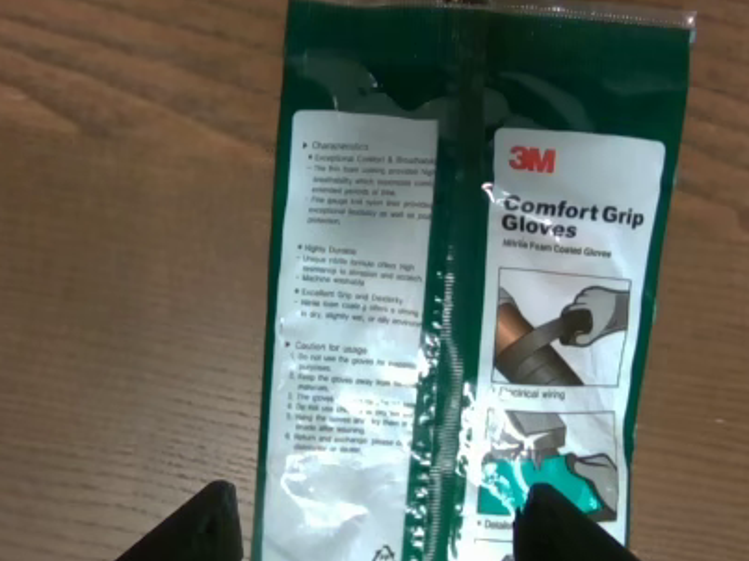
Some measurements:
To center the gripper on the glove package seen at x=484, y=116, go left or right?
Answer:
right
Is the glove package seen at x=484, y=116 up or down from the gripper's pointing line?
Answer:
up
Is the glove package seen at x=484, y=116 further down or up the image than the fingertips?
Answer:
up
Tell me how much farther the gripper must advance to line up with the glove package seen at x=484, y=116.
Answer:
approx. 137 millimeters
